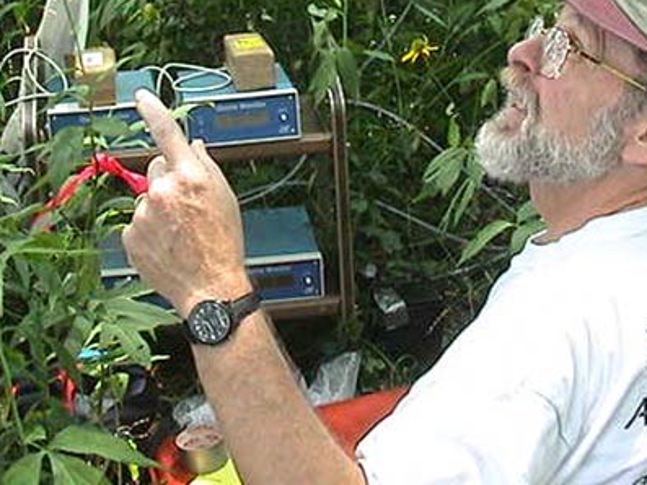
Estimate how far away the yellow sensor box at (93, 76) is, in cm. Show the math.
Endpoints: (95, 46), (95, 106)
True span ≈ 12.1 cm
Apparent span = 106 - 46 = 60 px
Focal length ≈ 1420 px
Depth = focal length * true span / apparent span = 1420 * 12.1 / 60 = 286.4 cm
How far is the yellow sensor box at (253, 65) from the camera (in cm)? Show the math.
Endpoints: (250, 32), (250, 91)
True span ≈ 12.3 cm
Apparent span = 91 - 32 = 59 px
Depth = focal length * true span / apparent span = 1420 * 12.3 / 59 = 296.0 cm
